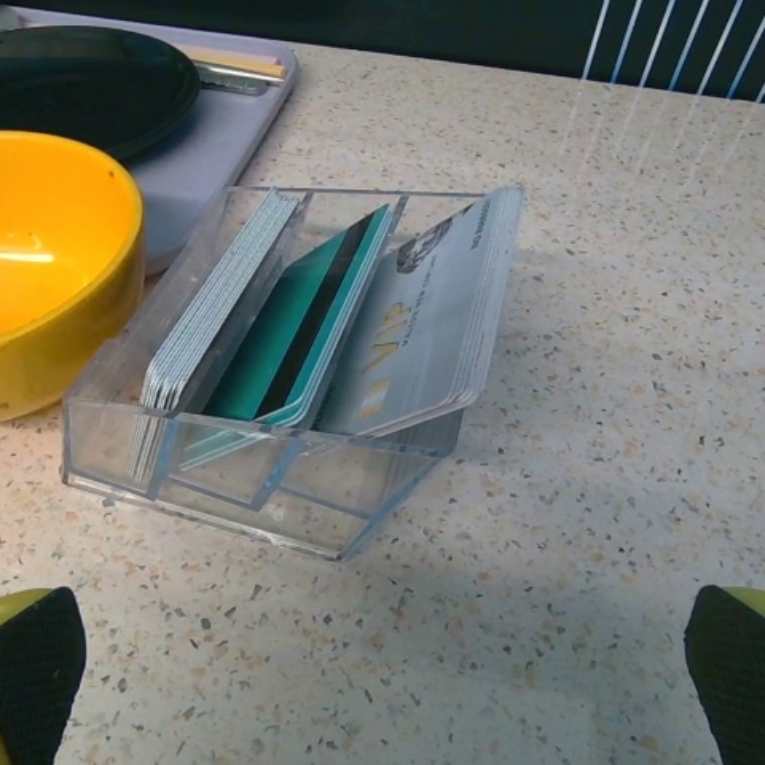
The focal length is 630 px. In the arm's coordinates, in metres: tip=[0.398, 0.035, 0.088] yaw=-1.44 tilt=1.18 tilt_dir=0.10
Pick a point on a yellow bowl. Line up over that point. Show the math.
Yellow bowl: pixel (2, 243)
Going straight down, the gripper lands at: (362, 742)
Gap right in the image ≈ -0.132 m
Gap up in the image ≈ 0.150 m
Image right, in the arm's axes = (cos(yaw), sin(yaw)) = (cos(-1.44), sin(-1.44)) = (0.130, -0.991)
Image up, in the arm's axes = (-sin(yaw), cos(yaw)) = (0.991, 0.130)
Move = gap right × image right + gap up × image up = -0.132 × (0.130, -0.991) + 0.150 × (0.991, 0.130) = (0.131, 0.150) m
New position = tip + move = (0.398, 0.035) + (0.131, 0.150) = (0.529, 0.185) m
Length of the move = √(0.131² + 0.150²) = 0.199 m
Lined up before moving (within 0.02 m)? 0.199 ≥ 0.02, so no
